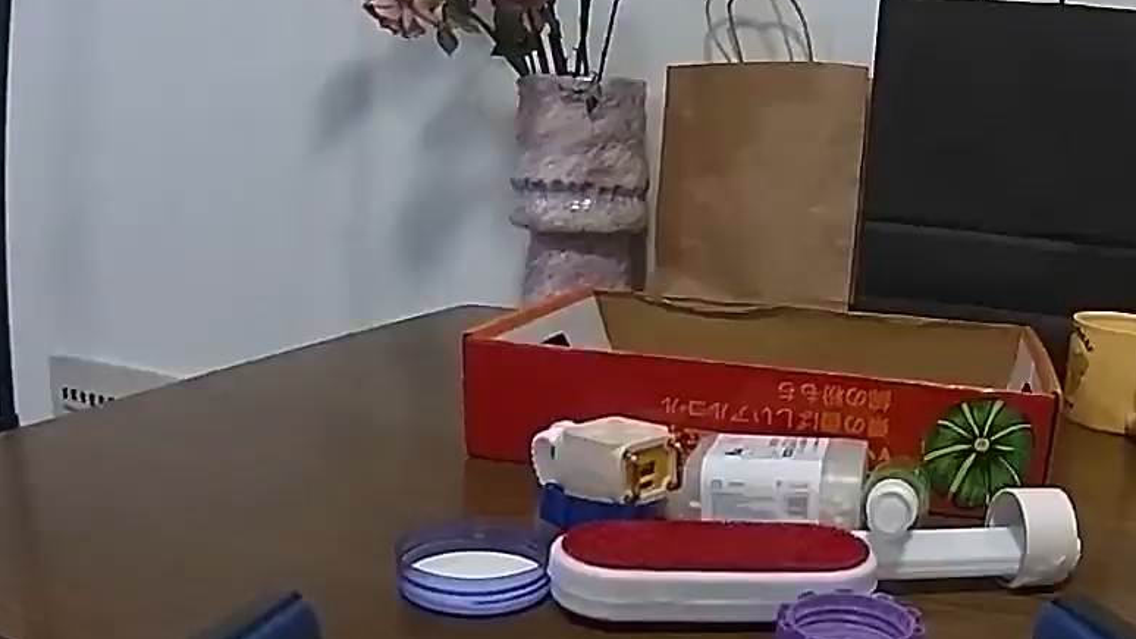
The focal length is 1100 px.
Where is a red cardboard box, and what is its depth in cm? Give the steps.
Location: (601, 369)
Endpoints: (463, 372), (1058, 397)
Span in pixels = √((1058 - 463)² + (397 - 372)²) = 596 px
True span ≈ 32.2 cm
Depth = focal length × true span / span in pixels = 1100 × 32.2 / 596 = 59.4 cm
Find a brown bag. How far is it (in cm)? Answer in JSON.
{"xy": [755, 209], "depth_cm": 98.3}
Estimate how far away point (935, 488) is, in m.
0.552
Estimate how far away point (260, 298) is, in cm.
129.4
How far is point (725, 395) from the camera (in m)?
0.574
